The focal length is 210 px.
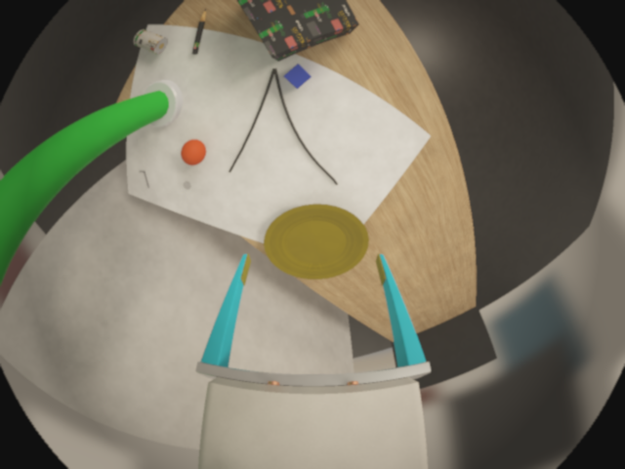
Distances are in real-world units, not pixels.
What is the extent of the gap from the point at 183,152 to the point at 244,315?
598 mm

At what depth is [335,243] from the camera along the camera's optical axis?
498 mm

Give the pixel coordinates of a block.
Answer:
[297, 76]

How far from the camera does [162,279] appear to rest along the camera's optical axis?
501mm

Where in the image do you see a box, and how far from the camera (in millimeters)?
(298, 23), 163 millimeters

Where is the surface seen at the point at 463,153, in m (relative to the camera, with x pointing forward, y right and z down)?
(1.163, 1.085, -0.579)

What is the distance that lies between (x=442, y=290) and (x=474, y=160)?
116.4 cm

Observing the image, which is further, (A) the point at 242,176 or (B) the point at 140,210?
(B) the point at 140,210

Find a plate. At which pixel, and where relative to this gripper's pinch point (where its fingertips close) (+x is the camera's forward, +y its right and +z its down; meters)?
(315, 241), offset (0.353, 0.007, 0.001)

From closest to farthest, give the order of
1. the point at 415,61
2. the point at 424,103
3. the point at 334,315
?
the point at 415,61 → the point at 424,103 → the point at 334,315

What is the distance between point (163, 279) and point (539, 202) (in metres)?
3.227

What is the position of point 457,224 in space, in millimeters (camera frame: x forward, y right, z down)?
(466, 385, -27)

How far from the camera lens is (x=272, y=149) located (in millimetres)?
347

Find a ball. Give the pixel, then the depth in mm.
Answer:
(193, 151), 297 mm

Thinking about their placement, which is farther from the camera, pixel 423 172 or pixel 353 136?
pixel 423 172

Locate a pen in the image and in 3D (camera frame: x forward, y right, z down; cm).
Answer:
(198, 34), at (18.7, -17.8, -31.3)

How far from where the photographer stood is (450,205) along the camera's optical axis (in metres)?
0.428

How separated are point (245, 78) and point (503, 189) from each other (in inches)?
84.10

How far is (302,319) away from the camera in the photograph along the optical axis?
38.06 inches

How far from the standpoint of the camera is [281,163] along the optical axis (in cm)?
36.7

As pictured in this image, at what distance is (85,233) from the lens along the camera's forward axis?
32.6 cm

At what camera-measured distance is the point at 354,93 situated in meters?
0.282
